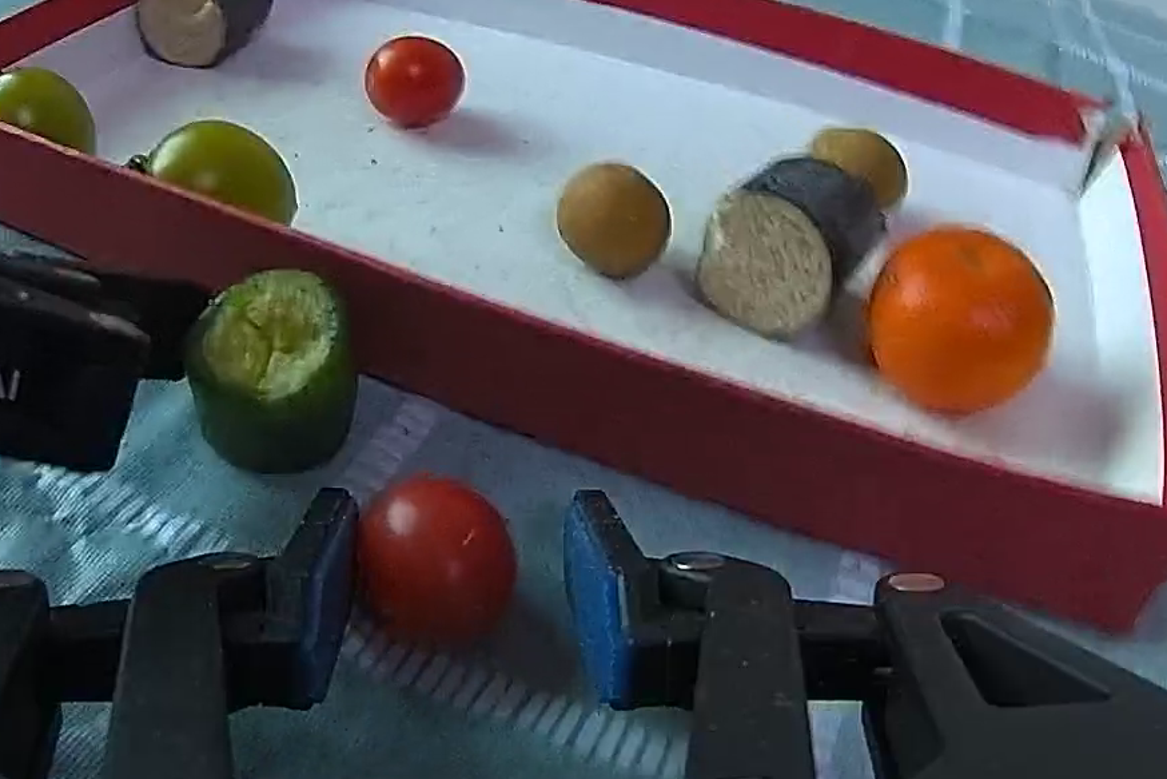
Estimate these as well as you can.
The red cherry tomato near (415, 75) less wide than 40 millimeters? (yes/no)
yes

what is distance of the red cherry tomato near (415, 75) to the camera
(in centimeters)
The depth is 27.5 centimeters.

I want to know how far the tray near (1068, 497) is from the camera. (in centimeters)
Roughly 14.3 centimeters.

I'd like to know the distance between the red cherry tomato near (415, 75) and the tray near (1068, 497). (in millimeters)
Approximately 199 millimeters.

